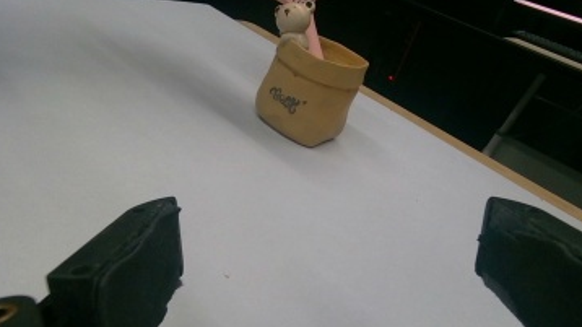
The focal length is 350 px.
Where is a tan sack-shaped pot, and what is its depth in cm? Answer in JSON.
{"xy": [309, 88], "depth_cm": 28.5}
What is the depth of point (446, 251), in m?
0.251
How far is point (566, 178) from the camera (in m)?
1.420
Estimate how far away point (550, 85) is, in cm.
139.3
